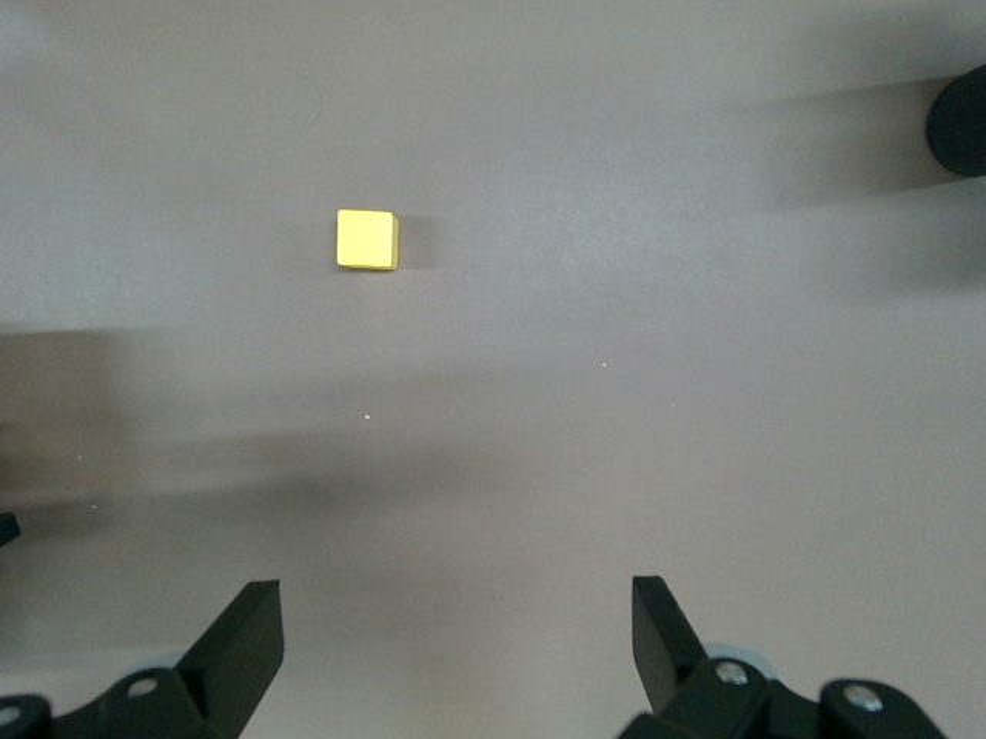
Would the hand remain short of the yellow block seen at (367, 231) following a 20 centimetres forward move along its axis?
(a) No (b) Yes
(b) Yes
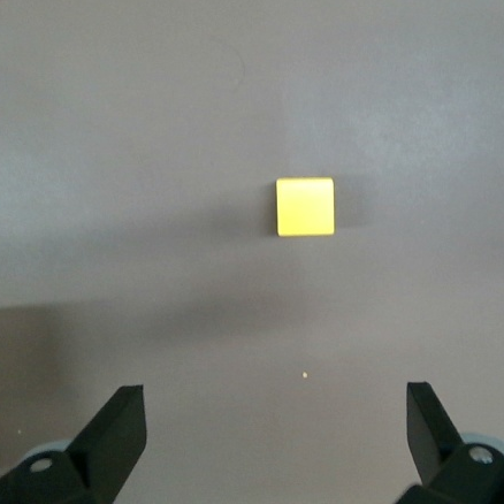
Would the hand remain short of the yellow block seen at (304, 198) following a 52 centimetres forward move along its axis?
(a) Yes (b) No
(b) No
